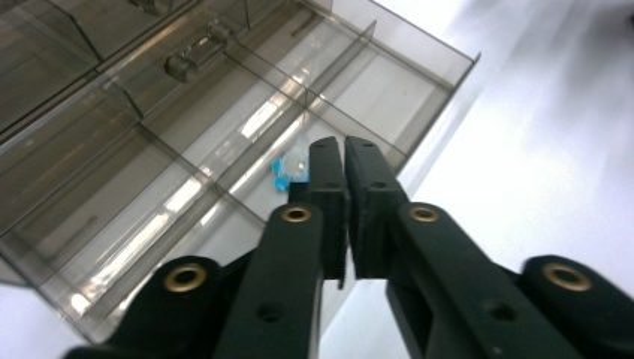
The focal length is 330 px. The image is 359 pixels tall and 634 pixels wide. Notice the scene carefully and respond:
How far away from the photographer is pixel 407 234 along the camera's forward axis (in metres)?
0.068

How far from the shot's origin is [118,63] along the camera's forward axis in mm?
118

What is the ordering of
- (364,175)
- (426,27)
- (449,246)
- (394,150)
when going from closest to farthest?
(449,246), (364,175), (394,150), (426,27)

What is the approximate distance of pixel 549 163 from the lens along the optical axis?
0.197m

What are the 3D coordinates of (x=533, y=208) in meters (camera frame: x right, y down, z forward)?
(0.123, 0.016, 0.183)

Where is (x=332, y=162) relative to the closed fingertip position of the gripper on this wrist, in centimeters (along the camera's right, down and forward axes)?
(-0.5, -0.7, -1.8)

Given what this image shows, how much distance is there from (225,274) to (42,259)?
134mm

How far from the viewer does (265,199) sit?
0.173 metres

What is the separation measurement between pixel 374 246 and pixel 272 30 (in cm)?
18.8

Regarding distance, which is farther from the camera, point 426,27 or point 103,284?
point 426,27

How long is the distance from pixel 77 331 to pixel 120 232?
4.5cm

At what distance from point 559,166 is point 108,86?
24.0 centimetres

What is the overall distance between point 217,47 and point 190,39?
0.012 meters

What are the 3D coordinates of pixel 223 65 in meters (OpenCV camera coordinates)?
(-0.059, -0.072, 0.204)

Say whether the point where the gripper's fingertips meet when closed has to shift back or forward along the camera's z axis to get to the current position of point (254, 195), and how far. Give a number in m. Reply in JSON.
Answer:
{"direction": "forward", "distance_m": 0.062}

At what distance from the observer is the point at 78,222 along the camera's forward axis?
15.6cm

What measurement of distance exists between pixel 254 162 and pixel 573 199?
186 millimetres

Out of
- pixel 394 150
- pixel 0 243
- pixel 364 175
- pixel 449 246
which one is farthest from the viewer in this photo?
pixel 394 150

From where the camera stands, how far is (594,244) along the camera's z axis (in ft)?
0.579

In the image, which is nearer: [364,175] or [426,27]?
[364,175]

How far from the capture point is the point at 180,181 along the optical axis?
17.3 cm

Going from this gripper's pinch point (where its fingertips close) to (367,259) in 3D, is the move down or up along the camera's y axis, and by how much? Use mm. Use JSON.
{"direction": "down", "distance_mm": 18}

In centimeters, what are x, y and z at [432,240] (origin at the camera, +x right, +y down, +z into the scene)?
(2.3, 1.2, 6.5)

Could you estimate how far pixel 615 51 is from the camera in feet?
0.811

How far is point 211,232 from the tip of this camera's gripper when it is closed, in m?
0.085

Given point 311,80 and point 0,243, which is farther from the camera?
point 311,80

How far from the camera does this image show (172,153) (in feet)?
0.577
